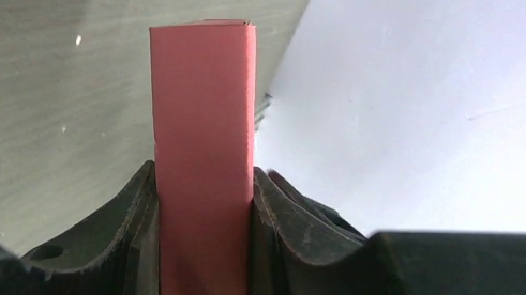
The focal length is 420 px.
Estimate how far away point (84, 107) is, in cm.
27.4
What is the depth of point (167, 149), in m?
0.106
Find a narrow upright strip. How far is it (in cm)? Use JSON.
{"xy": [201, 167], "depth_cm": 10.6}
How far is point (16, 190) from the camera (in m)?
0.257
